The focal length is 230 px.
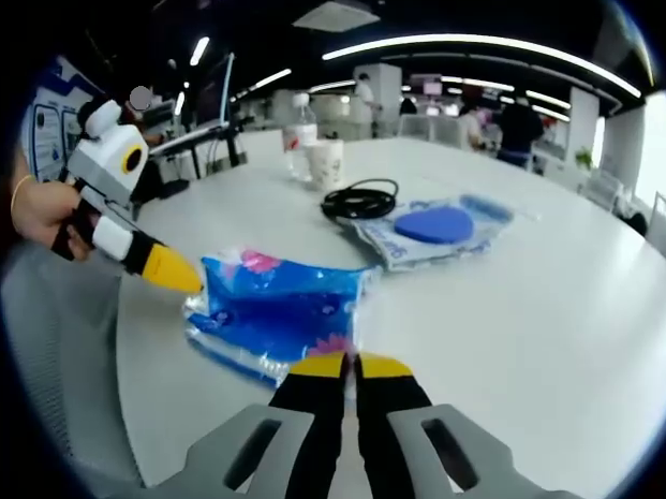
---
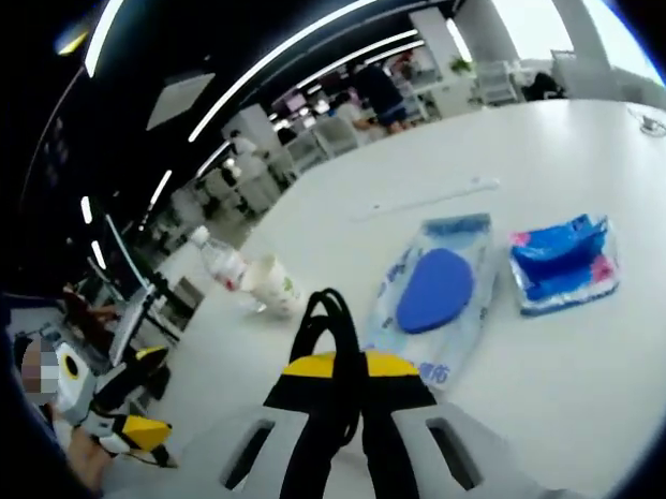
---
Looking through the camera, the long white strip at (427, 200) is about 36.9 centimeters away.
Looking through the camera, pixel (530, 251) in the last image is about 15.5 centimeters away.
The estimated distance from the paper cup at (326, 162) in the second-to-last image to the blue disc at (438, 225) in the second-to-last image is 20.5 centimeters.
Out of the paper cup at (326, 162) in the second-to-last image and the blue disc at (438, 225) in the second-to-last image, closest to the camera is the blue disc.
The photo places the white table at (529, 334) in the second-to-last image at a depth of 12.1 centimeters.
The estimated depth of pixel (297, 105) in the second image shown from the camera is 293.7 centimeters.
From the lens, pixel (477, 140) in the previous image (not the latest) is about 199.5 centimeters away.
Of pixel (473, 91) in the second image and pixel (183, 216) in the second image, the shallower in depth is pixel (473, 91) in the second image.
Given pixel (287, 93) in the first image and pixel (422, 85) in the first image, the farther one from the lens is pixel (287, 93) in the first image.
